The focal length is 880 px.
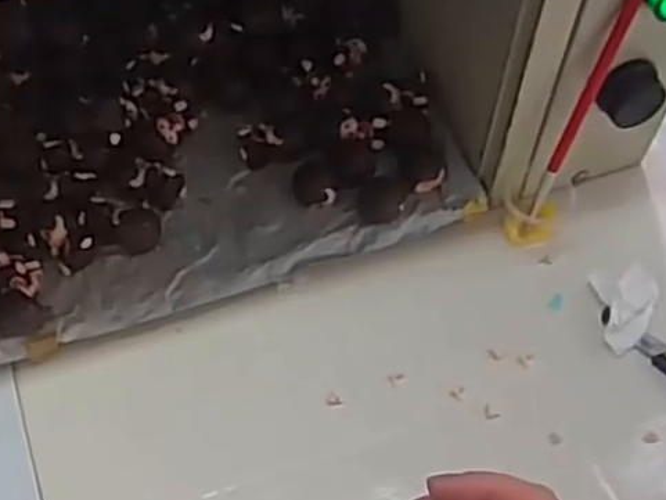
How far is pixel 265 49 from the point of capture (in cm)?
55.6

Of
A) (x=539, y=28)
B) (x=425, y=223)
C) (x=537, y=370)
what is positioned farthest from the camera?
(x=425, y=223)

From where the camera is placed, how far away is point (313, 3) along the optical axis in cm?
56.0

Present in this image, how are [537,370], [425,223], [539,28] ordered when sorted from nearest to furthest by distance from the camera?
[539,28], [537,370], [425,223]

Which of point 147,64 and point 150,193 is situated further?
point 147,64

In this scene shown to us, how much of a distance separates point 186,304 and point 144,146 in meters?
0.097

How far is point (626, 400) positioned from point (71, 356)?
0.944ft

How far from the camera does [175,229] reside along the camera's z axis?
1.622ft

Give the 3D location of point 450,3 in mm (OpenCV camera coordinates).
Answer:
(62, -129, 491)

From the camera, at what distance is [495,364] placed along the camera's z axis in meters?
0.460

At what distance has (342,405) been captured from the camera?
44.7cm

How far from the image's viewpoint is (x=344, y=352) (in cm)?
46.3

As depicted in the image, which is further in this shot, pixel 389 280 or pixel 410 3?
pixel 410 3

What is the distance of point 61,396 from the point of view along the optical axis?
0.442 m

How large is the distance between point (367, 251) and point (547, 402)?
128mm

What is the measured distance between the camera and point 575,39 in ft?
1.409

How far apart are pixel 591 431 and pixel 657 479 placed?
0.039 meters

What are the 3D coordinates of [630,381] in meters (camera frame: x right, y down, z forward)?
(0.154, 0.069, 0.452)

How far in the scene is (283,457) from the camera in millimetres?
432

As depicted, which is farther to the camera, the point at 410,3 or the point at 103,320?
the point at 410,3

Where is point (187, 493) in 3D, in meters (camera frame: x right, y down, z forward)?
(-0.072, 0.120, 0.419)

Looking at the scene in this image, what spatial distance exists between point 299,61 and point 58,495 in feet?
0.950

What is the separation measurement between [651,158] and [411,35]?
0.160 m
